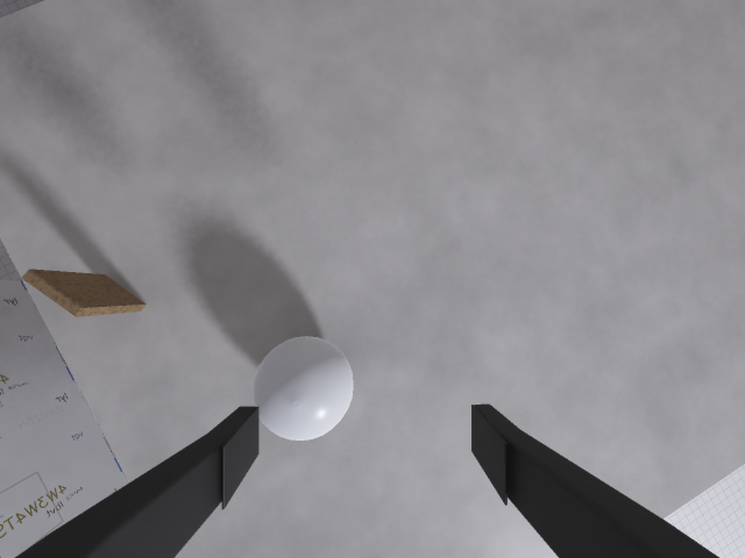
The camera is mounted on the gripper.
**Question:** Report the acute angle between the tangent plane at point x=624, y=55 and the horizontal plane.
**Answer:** 0 degrees.

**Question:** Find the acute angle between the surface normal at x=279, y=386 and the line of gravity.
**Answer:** 24 degrees.

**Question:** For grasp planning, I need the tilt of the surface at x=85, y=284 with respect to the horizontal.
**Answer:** 90 degrees.

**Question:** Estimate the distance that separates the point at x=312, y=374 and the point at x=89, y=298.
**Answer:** 15 cm.

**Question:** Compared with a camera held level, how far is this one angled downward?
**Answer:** 85 degrees.

